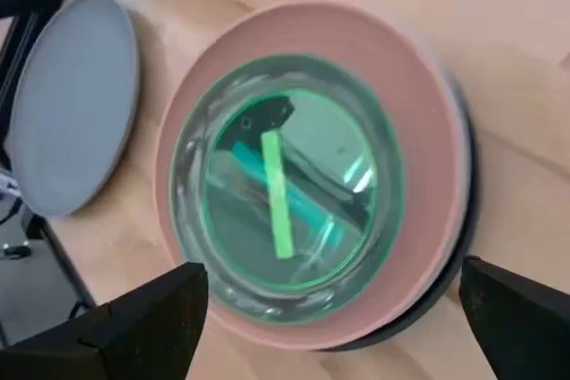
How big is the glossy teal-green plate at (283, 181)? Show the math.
Actual size ≈ 15.2 cm
Edge pixels: (286, 55), (286, 323)
Apparent size = 323 - 55 = 268 px
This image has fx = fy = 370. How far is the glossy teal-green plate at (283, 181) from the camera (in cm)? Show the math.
Distance from the camera = focal length × actual size / apparent size = 370 × 15.2 / 268 = 21.0 cm
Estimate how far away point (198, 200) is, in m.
0.250
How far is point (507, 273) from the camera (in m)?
0.093
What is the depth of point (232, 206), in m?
0.240
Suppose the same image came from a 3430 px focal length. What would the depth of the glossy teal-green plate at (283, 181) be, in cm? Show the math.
Distance from the camera = focal length × actual size / apparent size = 3430 × 15.2 / 268 = 194.5 cm
